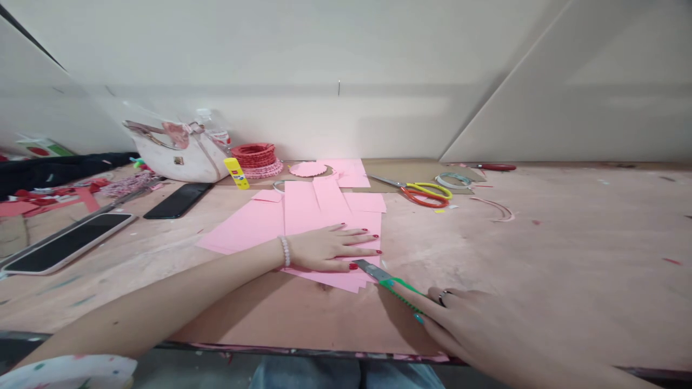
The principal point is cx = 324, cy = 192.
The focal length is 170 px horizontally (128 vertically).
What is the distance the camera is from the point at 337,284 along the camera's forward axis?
0.247m

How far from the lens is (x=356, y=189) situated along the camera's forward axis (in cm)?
46.3

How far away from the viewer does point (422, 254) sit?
0.290 meters

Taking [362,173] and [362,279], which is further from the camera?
[362,173]

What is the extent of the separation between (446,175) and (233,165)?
60.4 centimetres

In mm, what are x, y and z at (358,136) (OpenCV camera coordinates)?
(115, -257, 582)

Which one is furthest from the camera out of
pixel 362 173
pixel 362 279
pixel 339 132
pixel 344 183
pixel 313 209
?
pixel 339 132

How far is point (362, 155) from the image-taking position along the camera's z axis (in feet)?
2.028

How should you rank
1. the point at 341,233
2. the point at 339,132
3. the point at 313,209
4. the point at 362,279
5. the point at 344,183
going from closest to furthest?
the point at 362,279 < the point at 341,233 < the point at 313,209 < the point at 344,183 < the point at 339,132

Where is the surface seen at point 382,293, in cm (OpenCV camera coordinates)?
(8.1, 18.7, 23.8)

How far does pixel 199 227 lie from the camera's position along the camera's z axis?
35.3cm

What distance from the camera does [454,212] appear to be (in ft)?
1.286

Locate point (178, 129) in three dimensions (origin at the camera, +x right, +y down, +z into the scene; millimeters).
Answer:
(-389, -225, 450)

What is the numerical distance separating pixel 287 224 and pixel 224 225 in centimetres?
13.3

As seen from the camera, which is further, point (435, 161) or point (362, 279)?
point (435, 161)

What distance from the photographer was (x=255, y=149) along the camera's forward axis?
22.23 inches

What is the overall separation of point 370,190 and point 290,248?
296 mm

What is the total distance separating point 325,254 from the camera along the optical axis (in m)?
0.264

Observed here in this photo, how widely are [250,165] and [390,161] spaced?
1.536 ft

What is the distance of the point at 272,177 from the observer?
21.12 inches

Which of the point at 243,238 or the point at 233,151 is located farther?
the point at 233,151

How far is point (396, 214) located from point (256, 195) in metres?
0.351

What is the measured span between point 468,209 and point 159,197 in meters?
0.779
